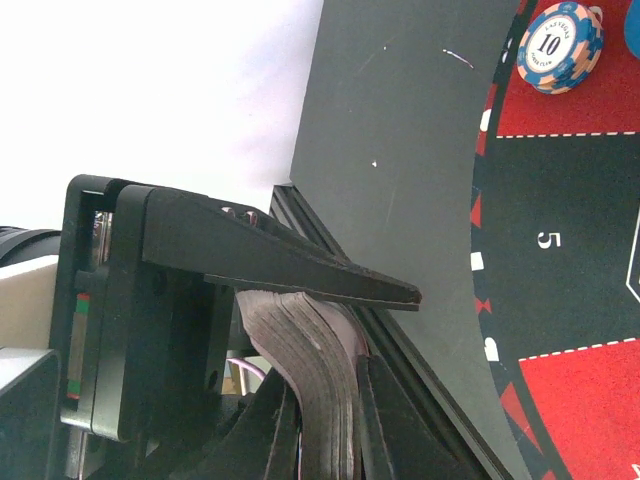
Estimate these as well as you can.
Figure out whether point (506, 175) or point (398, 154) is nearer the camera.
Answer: point (506, 175)
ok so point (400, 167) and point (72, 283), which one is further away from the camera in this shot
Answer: Point (400, 167) is farther.
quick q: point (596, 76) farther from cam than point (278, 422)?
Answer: Yes.
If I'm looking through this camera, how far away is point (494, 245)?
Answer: That's 25.1 cm.
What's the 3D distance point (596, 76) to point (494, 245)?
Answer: Around 10.6 cm.
